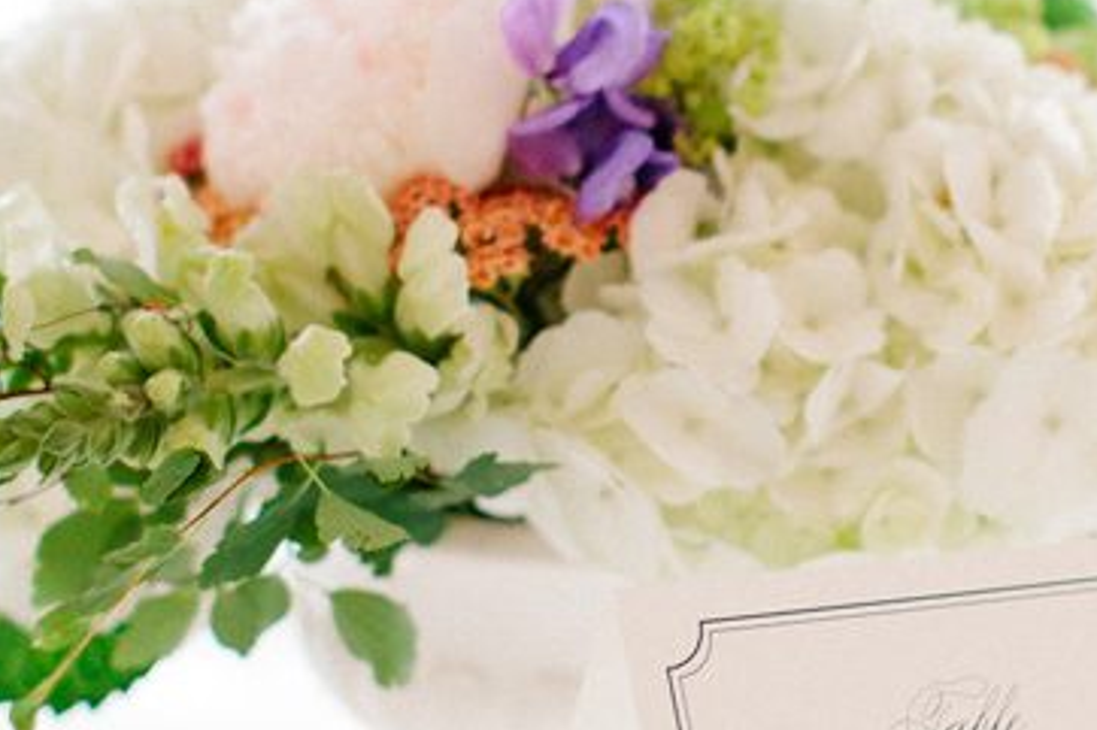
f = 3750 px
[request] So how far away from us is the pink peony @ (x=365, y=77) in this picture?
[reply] About 80.1 cm.
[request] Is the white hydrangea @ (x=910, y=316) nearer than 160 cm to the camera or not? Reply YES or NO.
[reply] YES.
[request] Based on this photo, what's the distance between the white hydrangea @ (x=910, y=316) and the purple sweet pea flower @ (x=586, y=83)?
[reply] About 8.5 cm.
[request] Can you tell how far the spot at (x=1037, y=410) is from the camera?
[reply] About 79.4 cm.
